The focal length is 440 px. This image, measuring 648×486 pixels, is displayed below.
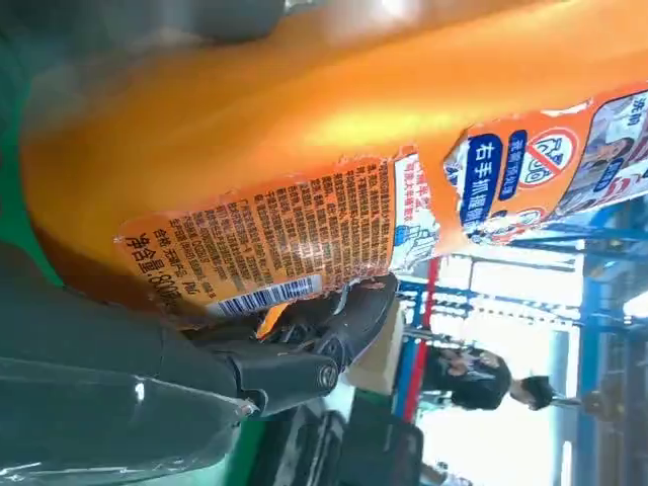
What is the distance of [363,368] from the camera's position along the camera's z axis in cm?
110.1

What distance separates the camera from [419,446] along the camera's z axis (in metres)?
1.60

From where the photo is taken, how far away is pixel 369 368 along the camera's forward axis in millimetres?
1097

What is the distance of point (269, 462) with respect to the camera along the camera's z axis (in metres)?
0.64
